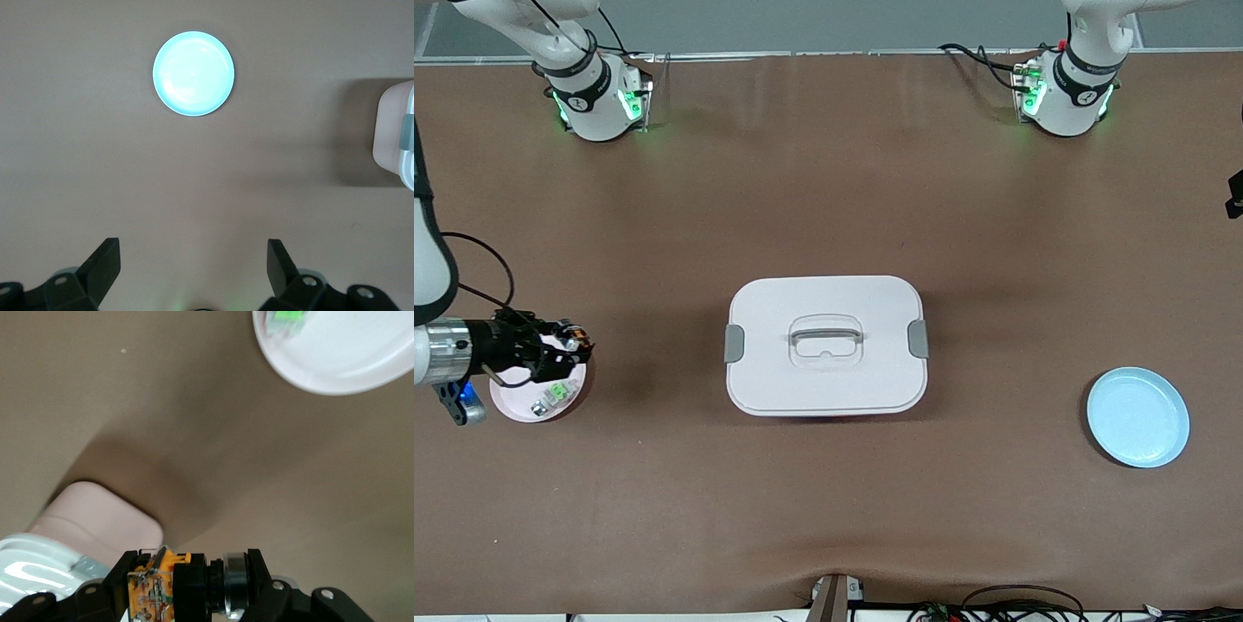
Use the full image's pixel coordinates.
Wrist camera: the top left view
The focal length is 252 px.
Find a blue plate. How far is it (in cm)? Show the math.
Location: (193, 73)
Edge pixels: (193, 31), (193, 116)
Size in pixels = 116 − 31 = 85 px
Actual size ≈ 18.8 cm
Depth = focal length × actual size / size in pixels = 252 × 18.8 / 85 = 55.7 cm
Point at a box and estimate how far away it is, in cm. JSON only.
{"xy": [394, 136], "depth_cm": 49.9}
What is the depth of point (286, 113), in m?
0.594
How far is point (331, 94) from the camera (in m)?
0.582
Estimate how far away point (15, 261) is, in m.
0.701
